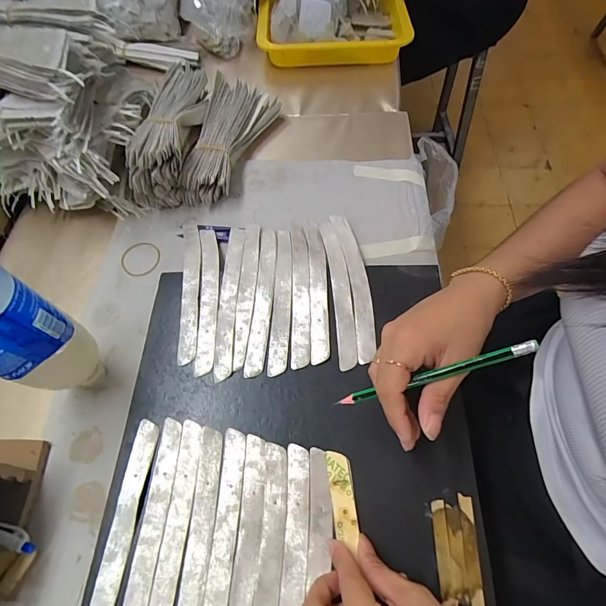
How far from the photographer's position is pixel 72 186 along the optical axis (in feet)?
1.451

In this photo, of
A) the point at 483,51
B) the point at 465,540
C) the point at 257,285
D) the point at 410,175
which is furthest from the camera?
the point at 483,51

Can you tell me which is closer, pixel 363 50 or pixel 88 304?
pixel 88 304

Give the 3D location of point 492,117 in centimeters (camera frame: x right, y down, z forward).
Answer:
(80.6, -79.0, 160.9)

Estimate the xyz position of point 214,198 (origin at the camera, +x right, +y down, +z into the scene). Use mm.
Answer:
(-114, -134, 486)

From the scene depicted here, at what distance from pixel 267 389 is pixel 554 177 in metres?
1.596

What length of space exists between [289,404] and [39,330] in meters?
0.207

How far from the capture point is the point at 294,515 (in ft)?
0.991

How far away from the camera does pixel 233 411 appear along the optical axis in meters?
0.345

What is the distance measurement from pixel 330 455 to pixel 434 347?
13.1 centimetres

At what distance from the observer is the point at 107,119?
425 mm

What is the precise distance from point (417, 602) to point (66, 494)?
0.302 m

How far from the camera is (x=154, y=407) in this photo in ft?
1.146

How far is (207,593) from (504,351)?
0.278m

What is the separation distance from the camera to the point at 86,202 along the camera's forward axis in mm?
463

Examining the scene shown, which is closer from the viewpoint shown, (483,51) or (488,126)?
(483,51)

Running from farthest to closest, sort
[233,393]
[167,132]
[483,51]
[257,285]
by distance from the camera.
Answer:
[483,51] > [167,132] > [257,285] > [233,393]

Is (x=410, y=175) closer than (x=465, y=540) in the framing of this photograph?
No

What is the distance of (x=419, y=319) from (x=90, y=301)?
0.361m

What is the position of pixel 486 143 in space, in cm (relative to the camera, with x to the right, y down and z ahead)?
(76.2, -66.1, 156.8)

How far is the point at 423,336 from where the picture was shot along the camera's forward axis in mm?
273

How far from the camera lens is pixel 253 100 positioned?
0.542 metres

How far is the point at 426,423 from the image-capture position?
263 millimetres
